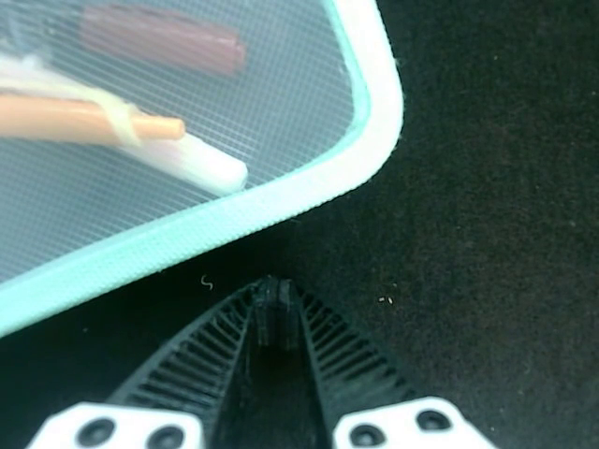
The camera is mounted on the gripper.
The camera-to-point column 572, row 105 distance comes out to 5.1 inches.
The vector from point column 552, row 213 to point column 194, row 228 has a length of 4.2 inches.
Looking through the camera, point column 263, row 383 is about 5.2 inches away.
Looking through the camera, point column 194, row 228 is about 4.6 inches away.
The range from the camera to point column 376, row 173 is 5.1 inches.
